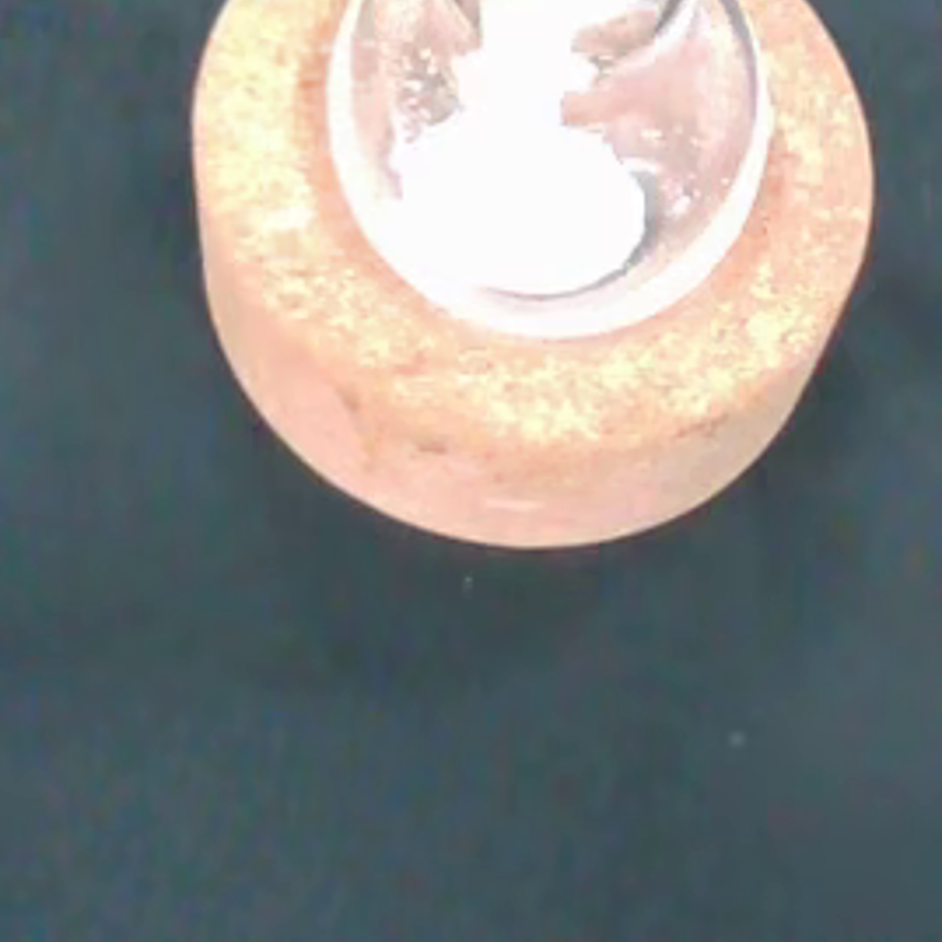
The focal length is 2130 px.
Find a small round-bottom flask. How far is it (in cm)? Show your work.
Location: (551, 120)
Edge pixels: (330, 77), (761, 77)
Span in the image = 761 - 330 = 431 px
Actual span ≈ 4.8 cm
Distance = focal length * actual span / span in the image = 2130 * 4.8 / 431 = 23.7 cm
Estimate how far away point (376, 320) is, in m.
0.234
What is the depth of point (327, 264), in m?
0.234
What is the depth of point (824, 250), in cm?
24.9
